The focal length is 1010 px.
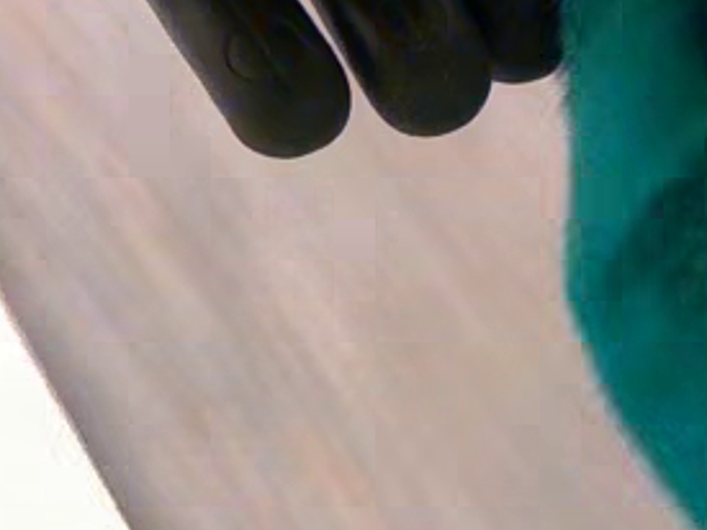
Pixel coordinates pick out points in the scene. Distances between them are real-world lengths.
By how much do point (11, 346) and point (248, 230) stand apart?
123mm

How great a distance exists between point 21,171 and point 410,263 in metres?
0.19

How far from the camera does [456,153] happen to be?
501 mm

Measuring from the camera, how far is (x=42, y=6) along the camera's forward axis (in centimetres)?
50.3

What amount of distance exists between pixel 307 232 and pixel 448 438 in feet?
0.42

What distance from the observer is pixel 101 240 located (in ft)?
1.70

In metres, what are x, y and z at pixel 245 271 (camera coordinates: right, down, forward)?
(-0.051, 0.002, 0.514)

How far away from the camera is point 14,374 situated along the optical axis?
52.7 centimetres

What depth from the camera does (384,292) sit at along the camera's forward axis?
51.2cm

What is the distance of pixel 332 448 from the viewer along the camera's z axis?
53.0cm

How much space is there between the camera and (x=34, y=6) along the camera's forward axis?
1.651ft

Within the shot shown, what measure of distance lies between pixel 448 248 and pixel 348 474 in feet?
0.41

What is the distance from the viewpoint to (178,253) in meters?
0.52

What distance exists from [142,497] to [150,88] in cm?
20.0

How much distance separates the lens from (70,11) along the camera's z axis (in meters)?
0.50

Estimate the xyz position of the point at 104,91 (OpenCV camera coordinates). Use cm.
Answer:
(-11.8, -8.5, 50.9)

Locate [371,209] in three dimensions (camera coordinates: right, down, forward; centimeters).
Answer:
(1.0, -2.8, 50.5)
